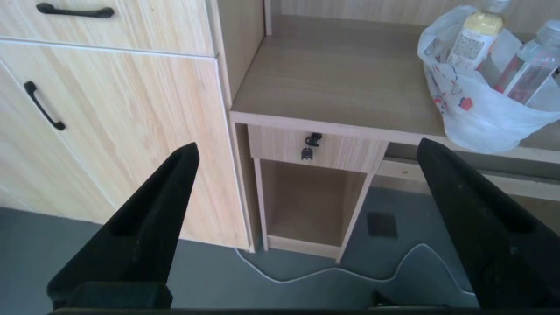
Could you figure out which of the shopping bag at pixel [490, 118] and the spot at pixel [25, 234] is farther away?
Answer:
the spot at pixel [25, 234]
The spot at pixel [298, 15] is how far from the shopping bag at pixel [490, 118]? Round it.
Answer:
approximately 21 in
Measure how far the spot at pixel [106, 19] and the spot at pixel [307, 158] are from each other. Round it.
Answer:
approximately 16 in
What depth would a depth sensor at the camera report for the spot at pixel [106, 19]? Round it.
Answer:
approximately 17 in
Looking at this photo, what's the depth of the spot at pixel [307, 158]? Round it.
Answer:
approximately 22 in
